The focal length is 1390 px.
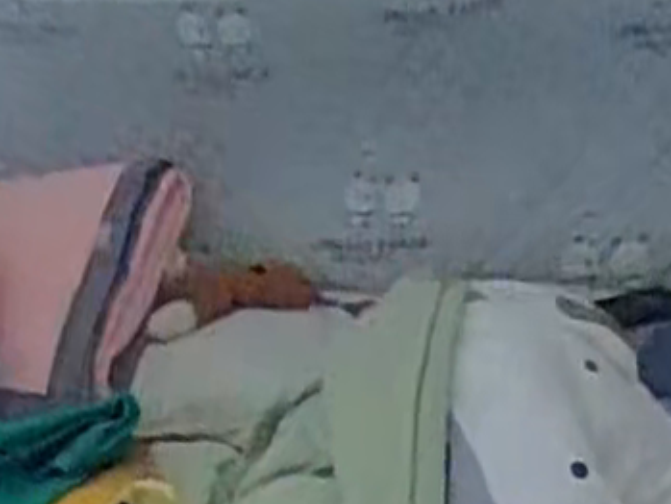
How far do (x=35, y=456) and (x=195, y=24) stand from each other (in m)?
0.693

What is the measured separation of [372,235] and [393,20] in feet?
0.912

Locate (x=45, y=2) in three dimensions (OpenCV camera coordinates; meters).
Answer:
(-0.403, -0.345, 1.924)

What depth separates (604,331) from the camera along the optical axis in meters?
1.397

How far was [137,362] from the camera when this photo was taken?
1.709 metres

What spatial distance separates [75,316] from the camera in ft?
5.432

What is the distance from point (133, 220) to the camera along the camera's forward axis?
1.699m

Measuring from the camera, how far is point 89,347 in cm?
167.2

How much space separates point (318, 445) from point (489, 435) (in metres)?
0.113

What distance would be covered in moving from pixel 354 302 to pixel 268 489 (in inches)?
34.50

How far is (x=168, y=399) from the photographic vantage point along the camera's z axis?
1.731m

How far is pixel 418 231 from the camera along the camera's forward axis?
1.767 metres

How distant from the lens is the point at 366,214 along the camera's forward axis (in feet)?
6.038

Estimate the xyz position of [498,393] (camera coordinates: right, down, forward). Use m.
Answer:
(0.108, 0.093, 0.918)

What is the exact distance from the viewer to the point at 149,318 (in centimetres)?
169.7

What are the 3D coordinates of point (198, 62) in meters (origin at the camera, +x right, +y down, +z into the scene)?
(-0.174, -0.241, 1.773)
